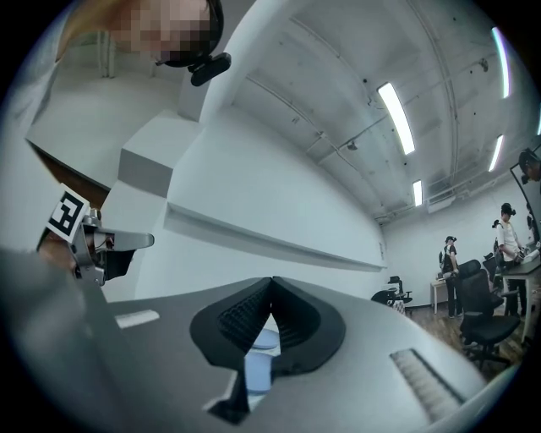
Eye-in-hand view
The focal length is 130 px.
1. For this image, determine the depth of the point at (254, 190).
Maybe 1.15 metres.
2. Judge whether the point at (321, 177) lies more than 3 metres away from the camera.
No
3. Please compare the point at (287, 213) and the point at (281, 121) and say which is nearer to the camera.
The point at (287, 213) sits closer.
